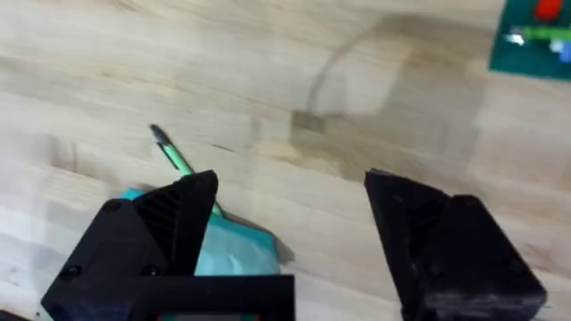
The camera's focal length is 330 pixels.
Tell me if the point at (178, 51) is farther away than the point at (497, 132). Format: JSON Answer: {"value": true}
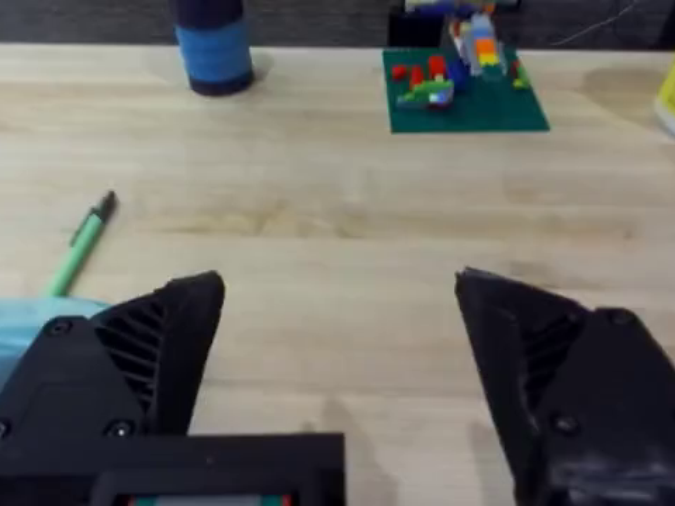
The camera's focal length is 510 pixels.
Tell me if the point at (90, 153) is farther away than the pen located at (82, 246). Format: JSON Answer: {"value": true}
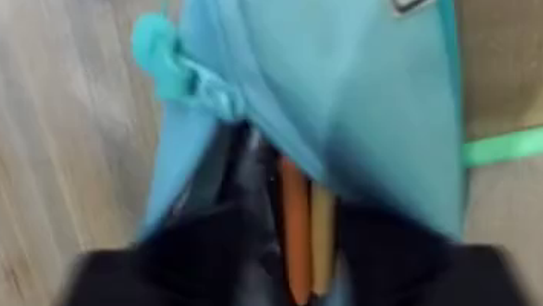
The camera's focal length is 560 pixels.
Tell me if the point at (300, 80) is farther away than the point at (17, 245). Format: JSON Answer: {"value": false}
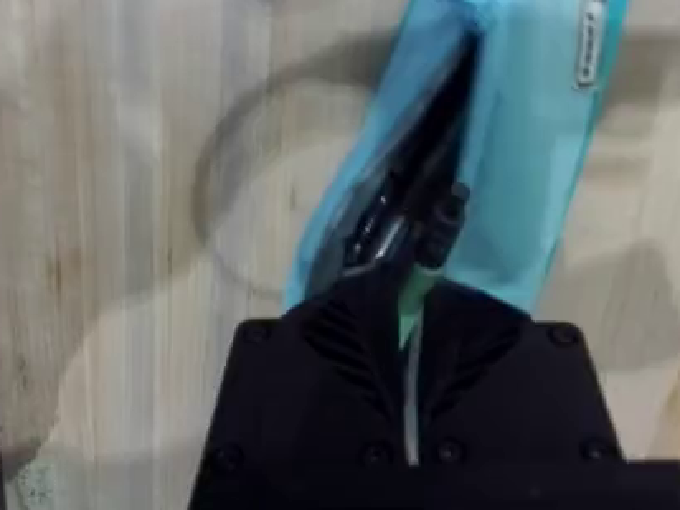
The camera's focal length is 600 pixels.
Tell me if the point at (302, 372) is farther away than the bag located at (530, 104). Format: JSON Answer: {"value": false}
